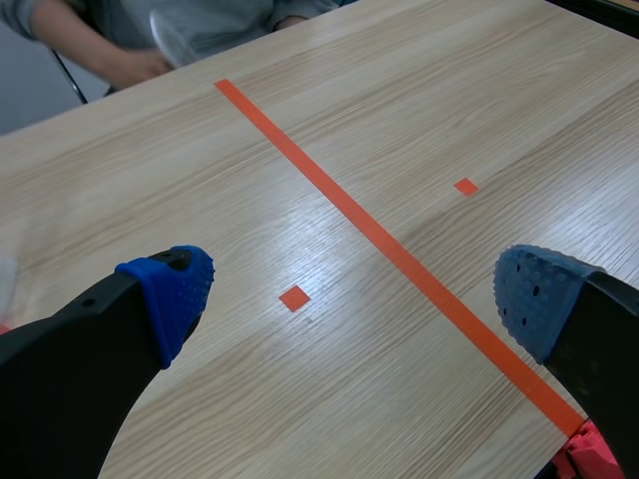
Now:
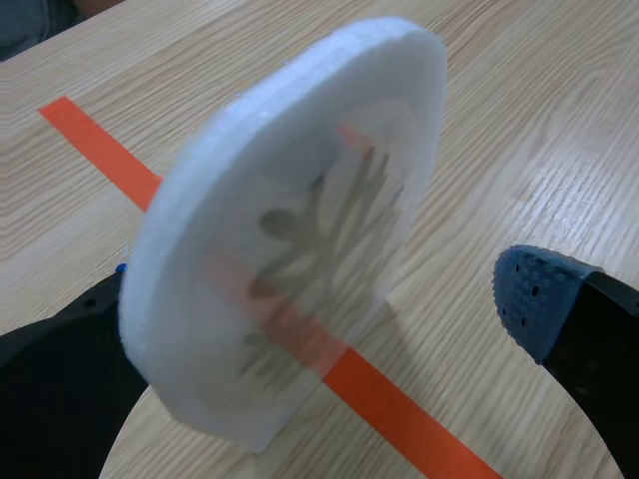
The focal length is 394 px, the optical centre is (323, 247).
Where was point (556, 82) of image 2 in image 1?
[479, 93]
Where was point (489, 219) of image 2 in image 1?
[419, 147]
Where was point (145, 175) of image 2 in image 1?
[255, 108]
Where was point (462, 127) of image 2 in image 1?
[419, 107]
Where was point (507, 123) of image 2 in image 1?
[444, 108]
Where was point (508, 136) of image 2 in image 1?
[442, 114]
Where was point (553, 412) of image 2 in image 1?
[421, 218]
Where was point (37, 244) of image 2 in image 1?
[203, 129]
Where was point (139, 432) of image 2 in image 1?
[241, 198]
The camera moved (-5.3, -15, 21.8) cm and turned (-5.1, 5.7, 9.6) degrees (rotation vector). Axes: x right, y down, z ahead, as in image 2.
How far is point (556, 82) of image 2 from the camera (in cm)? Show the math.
Same point in image 1: (479, 93)
Lens distortion: small
Without the rotation = (479, 93) rotated by (5.1, -5.7, -9.6) degrees = (410, 35)
Parallax in x = 410 - 556 = -146 px
Pixels from centre = 410 - 323 = 87 px
Depth = (focal length * move right - pixels from centre * move ahead) / parallax = (394 * (-5.3) - 87 * 21.8) / (-146) = (-2088.2 - 1896.6) / (-146) = -3984.8 / (-146) = 27.3 cm
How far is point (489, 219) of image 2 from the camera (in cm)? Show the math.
Same point in image 1: (419, 147)
Lens distortion: small
Without the rotation = (419, 147) rotated by (5.1, -5.7, -9.6) degrees = (360, 99)
Parallax in x = 360 - 489 = -129 px
Pixels from centre = 360 - 323 = 37 px
Depth = (focal length * move right - pixels from centre * move ahead) / parallax = (394 * (-5.3) - 37 * 21.8) / (-129) = (-2088.2 - 806.6) / (-129) = -2894.8 / (-129) = 22.4 cm
